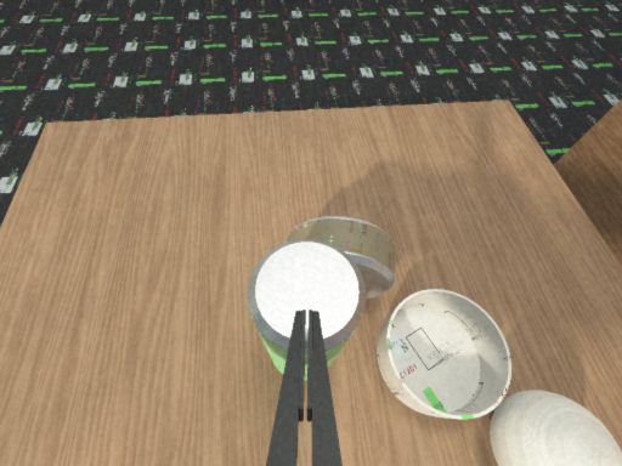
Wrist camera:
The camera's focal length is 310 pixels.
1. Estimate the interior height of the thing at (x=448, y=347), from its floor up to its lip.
Roughly 3.6 cm
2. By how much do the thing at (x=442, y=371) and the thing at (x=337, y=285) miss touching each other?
Roughly 3.2 cm
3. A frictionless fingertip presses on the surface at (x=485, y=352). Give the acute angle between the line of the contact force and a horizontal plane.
Roughly 3°
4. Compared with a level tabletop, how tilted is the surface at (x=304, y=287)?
Roughly 0°
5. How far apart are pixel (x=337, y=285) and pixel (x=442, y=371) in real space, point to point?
Roughly 16.4 cm
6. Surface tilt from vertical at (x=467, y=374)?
Roughly 90°
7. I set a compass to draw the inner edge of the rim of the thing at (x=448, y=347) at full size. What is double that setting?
Roughly 8.2 cm
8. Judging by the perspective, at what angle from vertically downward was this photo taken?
Roughly 30°
